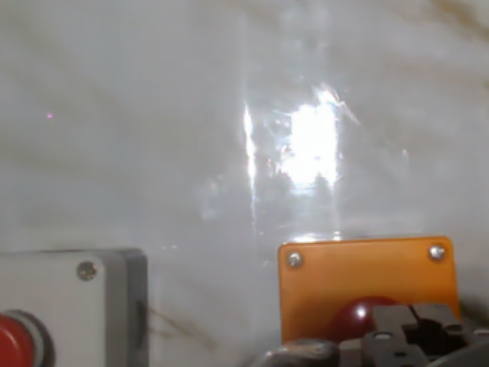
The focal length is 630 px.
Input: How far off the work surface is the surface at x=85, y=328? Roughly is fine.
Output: 7 cm.
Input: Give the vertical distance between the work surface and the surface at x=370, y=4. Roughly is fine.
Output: 0 cm.
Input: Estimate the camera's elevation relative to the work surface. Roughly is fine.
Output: 32 cm.
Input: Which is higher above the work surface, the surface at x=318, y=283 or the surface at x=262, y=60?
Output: The surface at x=318, y=283.
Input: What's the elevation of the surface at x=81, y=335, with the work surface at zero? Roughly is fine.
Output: 7 cm.
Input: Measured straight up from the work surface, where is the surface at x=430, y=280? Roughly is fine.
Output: 6 cm.
